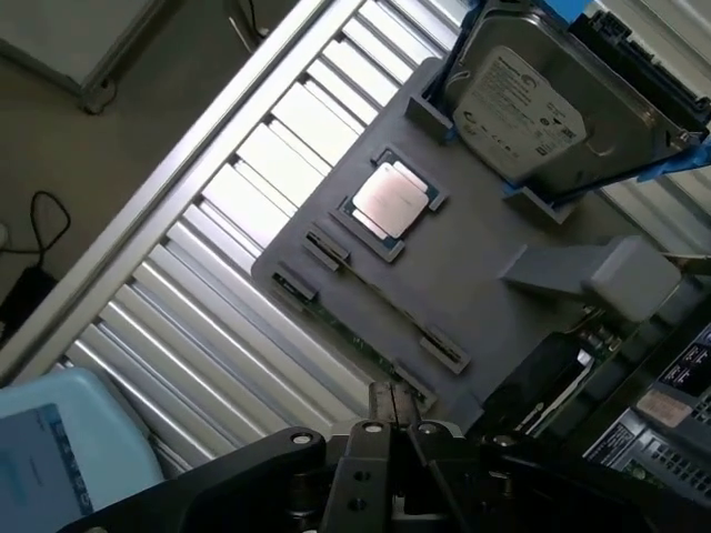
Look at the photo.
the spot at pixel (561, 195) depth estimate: 27 cm
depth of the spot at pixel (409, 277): 32 cm
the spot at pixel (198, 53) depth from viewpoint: 116 cm
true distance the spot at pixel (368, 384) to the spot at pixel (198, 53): 115 cm
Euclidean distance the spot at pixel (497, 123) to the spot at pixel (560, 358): 14 cm
